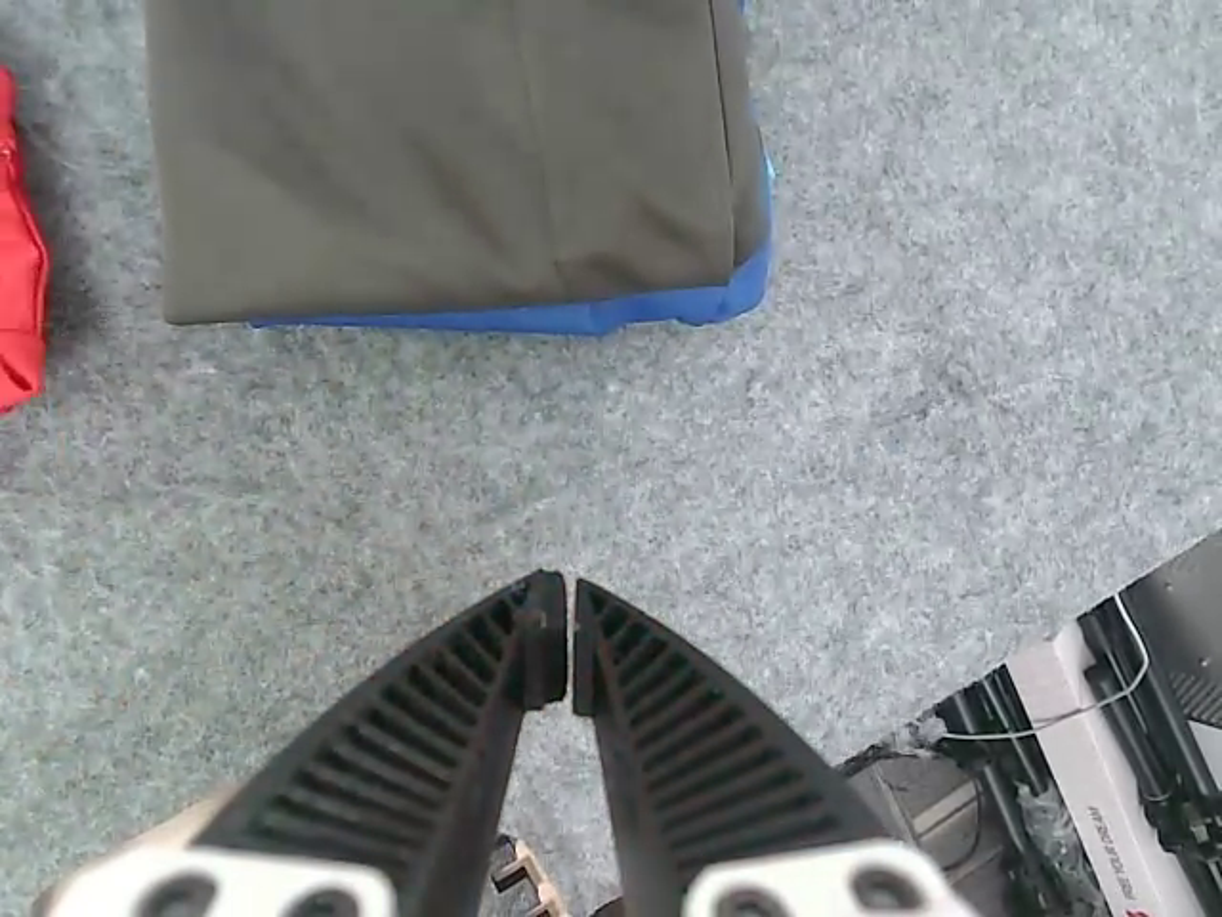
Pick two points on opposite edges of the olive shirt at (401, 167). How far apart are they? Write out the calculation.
Real size ≈ 15.0 cm
Opposite edges: (159, 167), (770, 167)
Apparent size = 770 - 159 = 611 px
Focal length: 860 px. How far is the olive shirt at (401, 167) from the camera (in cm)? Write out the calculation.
Distance from the camera = focal length * real size / apparent size = 860 * 15.0 / 611 = 21.1 cm
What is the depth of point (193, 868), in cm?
7.1
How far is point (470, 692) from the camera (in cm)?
10.7
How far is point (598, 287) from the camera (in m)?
0.222
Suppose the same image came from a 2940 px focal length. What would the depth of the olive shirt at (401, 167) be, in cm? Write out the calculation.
Distance from the camera = focal length * real size / apparent size = 2940 * 15.0 / 611 = 72.2 cm
